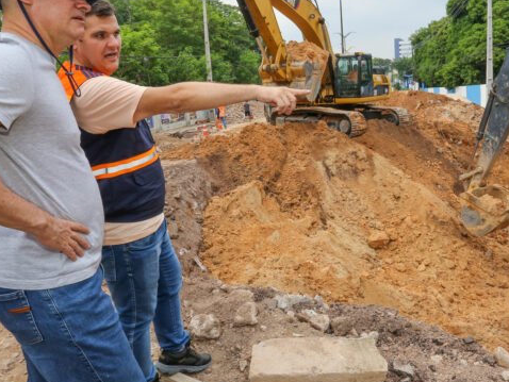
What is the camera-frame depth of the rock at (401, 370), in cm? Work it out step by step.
Edges: (390, 366), (416, 373)
Physical span parallel to the image plane ≈ 16.9 cm
Span in the image = √((416 − 390)² + (373 − 366)²) = 27 px
Focal length ≈ 420 px
Distance = focal length × physical span ÷ span in the image = 420 × 16.9 ÷ 27 = 262.9 cm
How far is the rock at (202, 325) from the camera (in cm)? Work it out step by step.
Edges: (188, 327), (221, 327)
Physical span parallel to the image plane ≈ 22.9 cm
Span in the image = 221 − 188 = 33 px
Distance = focal length × physical span ÷ span in the image = 420 × 22.9 ÷ 33 = 291.5 cm
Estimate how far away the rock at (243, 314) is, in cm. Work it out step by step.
Edges: (245, 302), (245, 326)
Physical span parallel to the image plane ≈ 17.7 cm
Span in the image = 326 − 302 = 24 px
Distance = focal length × physical span ÷ span in the image = 420 × 17.7 ÷ 24 = 309.8 cm
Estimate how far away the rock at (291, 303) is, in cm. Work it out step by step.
Edges: (275, 304), (312, 298)
Physical span parallel to the image plane ≈ 30.8 cm
Span in the image = √((312 − 275)² + (304 − 298)²) = 37 px
Distance = focal length × physical span ÷ span in the image = 420 × 30.8 ÷ 37 = 349.6 cm
